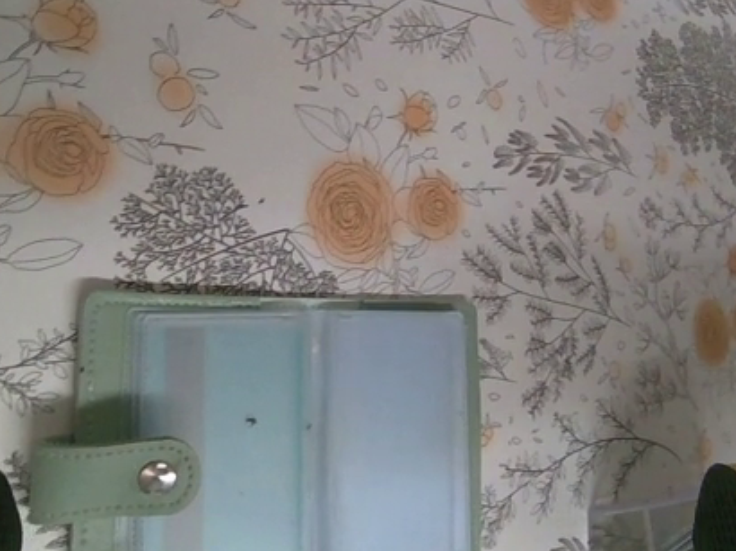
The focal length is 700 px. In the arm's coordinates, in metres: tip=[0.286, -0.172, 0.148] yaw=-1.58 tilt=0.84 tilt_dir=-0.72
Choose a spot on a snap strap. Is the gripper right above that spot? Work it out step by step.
Snap strap: pixel (113, 480)
Where the gripper would land: (85, 423)
Offset right in the image ≈ 0.004 m
Offset up in the image ≈ -0.014 m
Image right, in the arm's axes = (cos(yaw), sin(yaw)) = (cos(-1.58), sin(-1.58)) = (-0.009, -1.000)
Image up, in the arm's axes = (-sin(yaw), cos(yaw)) = (1.000, -0.009)
Move = offset right * image right + offset up * image up = 0.004 * (-0.009, -1.000) + (-0.014) * (1.000, -0.009) = (-0.014, -0.004) m
Goal = tip + move = (0.286, -0.172) + (-0.014, -0.004) = (0.272, -0.176) m
Distance to move = sqrt((-0.014)^2 + (-0.004)^2) = 0.015 m
Lined up (within 0.02 m)? 0.015 < 0.02, so yes
